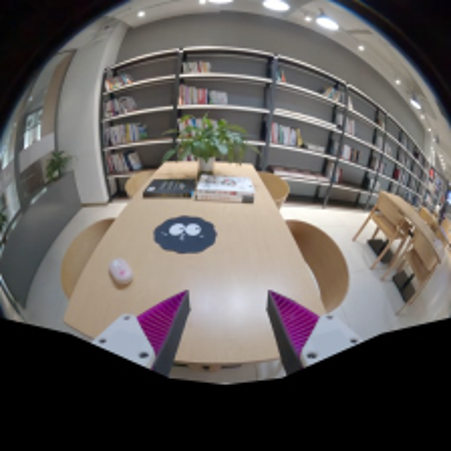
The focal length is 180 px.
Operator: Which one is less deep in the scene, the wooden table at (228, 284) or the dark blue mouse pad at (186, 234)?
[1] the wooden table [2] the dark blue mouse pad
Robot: 1
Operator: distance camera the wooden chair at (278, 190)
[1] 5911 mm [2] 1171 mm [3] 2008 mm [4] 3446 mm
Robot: 2
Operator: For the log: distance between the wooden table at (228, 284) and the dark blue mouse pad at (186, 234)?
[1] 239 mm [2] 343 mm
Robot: 1
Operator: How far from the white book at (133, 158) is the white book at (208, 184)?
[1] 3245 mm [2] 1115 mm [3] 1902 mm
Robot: 3
